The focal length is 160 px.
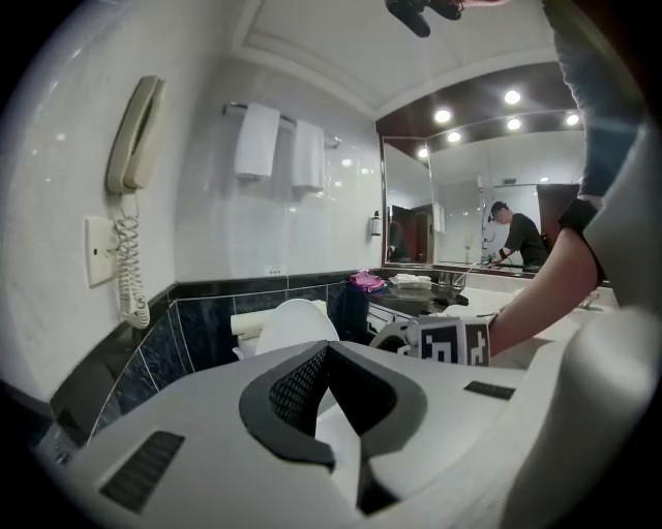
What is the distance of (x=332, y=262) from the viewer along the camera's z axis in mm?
850

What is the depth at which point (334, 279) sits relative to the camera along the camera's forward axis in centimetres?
86.8

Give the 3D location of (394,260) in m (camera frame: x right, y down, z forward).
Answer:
(0.477, -0.016, 1.105)

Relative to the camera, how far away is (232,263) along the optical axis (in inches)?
22.08

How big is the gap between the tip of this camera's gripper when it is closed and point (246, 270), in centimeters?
60.0

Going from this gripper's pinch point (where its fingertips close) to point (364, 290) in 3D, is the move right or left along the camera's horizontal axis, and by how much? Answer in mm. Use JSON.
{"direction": "right", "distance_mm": 176}

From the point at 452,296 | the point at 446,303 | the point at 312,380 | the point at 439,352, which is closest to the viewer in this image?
the point at 312,380

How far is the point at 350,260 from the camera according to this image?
0.927 metres

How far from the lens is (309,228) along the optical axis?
29.54 inches

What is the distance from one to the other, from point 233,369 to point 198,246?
62.0cm

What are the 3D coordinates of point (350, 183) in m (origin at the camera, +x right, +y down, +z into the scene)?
(0.122, -0.484, 0.881)

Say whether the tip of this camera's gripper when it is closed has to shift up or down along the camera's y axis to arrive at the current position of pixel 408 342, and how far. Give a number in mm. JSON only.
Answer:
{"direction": "down", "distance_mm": 62}

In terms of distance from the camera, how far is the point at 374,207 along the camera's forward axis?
102.7 centimetres

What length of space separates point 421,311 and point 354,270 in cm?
47.7

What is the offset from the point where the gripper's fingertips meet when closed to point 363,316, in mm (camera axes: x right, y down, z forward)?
(173, 237, 698)

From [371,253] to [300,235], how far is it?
0.532 metres

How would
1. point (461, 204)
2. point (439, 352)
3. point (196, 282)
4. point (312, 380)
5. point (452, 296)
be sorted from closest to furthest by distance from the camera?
point (312, 380), point (439, 352), point (196, 282), point (452, 296), point (461, 204)

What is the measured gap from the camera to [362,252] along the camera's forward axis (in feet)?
3.227

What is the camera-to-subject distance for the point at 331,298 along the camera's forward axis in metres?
0.869

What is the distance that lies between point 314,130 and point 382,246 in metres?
0.840

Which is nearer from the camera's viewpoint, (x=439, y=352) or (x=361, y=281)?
(x=439, y=352)

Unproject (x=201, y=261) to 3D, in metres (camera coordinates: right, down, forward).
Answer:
(-0.484, -0.004, 0.490)

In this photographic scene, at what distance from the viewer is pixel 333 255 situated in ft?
2.793

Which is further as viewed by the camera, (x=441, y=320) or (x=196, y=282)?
(x=196, y=282)

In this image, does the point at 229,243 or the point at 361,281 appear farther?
the point at 361,281

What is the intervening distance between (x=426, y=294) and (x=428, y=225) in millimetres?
581

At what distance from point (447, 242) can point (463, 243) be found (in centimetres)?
12.5
